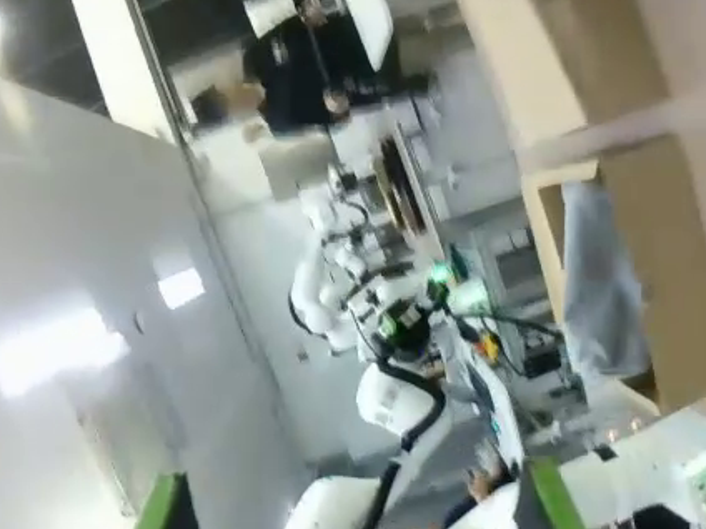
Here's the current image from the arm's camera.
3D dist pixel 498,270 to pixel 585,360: 6 feet
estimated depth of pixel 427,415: 3 feet
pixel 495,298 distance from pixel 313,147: 13 feet
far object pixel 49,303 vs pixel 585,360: pixel 49,303
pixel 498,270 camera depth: 8 feet
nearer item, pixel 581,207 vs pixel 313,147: pixel 581,207
